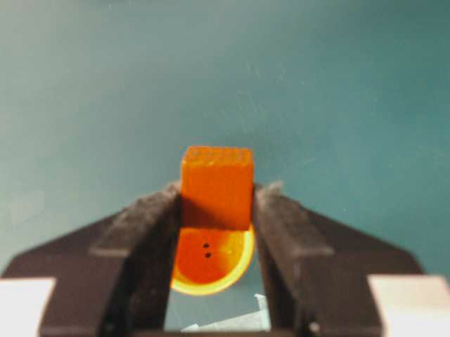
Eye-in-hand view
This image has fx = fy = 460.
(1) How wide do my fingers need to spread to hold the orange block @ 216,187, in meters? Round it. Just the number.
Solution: 0.02
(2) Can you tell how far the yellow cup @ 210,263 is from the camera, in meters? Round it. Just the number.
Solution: 0.26
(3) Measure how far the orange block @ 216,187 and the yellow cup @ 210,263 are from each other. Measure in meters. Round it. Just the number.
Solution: 0.13
